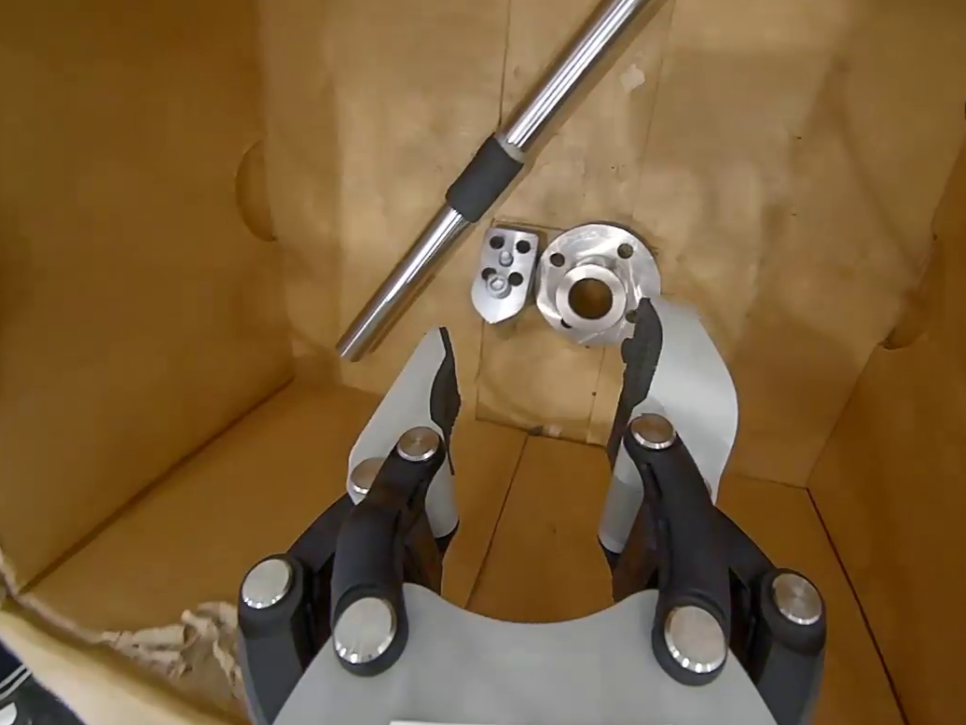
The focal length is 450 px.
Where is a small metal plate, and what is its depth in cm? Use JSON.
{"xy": [505, 271], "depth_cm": 19.3}
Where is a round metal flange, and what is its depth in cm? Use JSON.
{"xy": [616, 263], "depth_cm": 18.7}
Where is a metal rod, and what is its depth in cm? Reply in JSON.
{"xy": [524, 130], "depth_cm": 17.3}
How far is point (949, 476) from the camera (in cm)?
13.6
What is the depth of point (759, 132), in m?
0.172
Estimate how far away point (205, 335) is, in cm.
19.3
